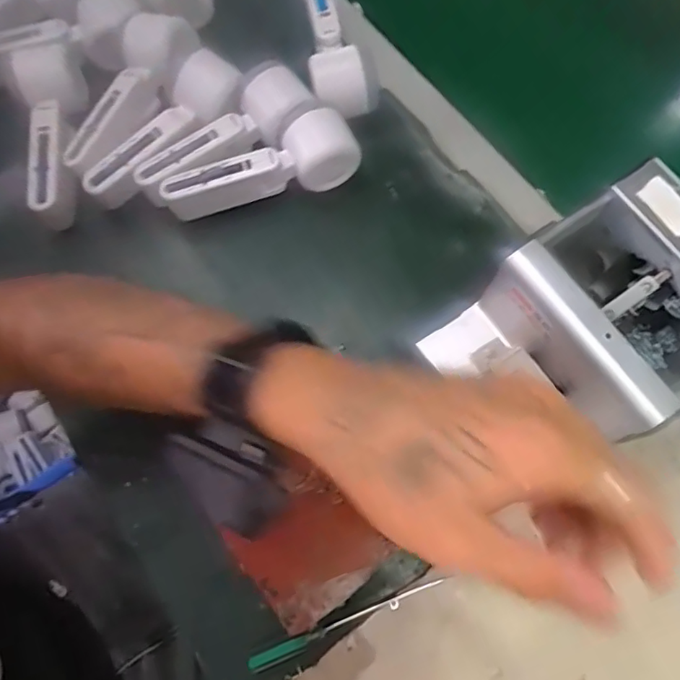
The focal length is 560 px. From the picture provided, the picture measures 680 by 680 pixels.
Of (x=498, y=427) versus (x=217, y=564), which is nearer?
(x=498, y=427)

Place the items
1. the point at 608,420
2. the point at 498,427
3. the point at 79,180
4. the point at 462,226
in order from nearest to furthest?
the point at 498,427 → the point at 608,420 → the point at 79,180 → the point at 462,226

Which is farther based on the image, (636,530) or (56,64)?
(56,64)

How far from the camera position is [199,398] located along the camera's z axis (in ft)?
0.87

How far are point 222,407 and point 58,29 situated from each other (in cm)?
41.7

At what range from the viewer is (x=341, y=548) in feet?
1.22

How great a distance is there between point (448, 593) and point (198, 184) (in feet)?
1.20

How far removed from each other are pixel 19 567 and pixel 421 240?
18.44 inches

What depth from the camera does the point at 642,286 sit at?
1.084ft

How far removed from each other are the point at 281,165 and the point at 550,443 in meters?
0.34

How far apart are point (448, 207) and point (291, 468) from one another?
26.8 cm

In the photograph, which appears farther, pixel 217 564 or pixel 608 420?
pixel 217 564

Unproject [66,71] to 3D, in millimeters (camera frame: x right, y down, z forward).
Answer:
(-238, -233, 486)

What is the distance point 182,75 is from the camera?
46.0 centimetres

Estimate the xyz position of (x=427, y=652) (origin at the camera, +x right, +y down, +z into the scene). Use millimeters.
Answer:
(60, 215, 384)

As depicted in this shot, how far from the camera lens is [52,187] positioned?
0.45 meters

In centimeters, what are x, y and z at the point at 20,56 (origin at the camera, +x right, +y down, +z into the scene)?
(-27.2, -24.2, 47.7)

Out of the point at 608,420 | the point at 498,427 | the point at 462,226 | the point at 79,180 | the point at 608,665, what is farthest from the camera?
the point at 462,226

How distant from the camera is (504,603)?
15.45 inches

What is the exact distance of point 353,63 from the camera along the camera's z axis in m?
0.47

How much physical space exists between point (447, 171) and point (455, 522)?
357 mm

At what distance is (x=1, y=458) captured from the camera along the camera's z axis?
0.96 meters

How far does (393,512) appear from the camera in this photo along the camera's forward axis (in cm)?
22.7
